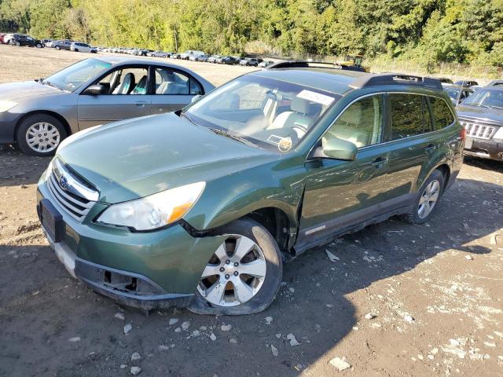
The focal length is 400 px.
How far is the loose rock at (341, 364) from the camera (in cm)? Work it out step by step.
Edges: (329, 361), (351, 366)
True span: about 15.1 cm
Span in the image = sqrt((351 - 329)^2 + (366 - 361)^2) = 23 px
Depth = focal length * true span / span in the image = 400 * 15.1 / 23 = 262.6 cm
